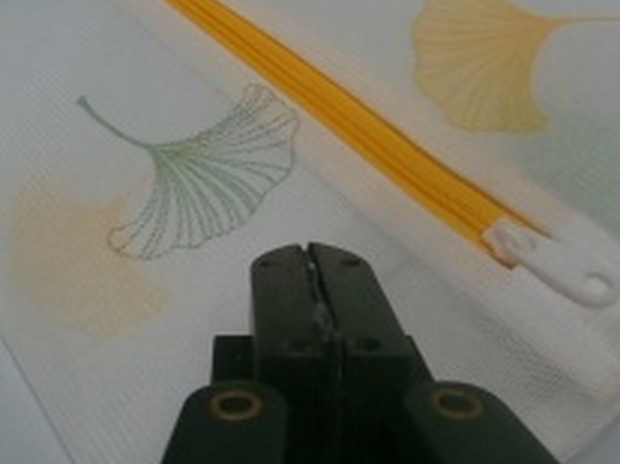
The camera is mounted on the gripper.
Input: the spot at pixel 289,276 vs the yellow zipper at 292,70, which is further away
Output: yellow zipper at 292,70
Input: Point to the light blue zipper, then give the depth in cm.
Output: not in frame
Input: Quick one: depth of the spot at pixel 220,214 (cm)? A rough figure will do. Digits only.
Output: 15
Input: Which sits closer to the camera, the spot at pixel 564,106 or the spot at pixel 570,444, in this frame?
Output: spot at pixel 570,444
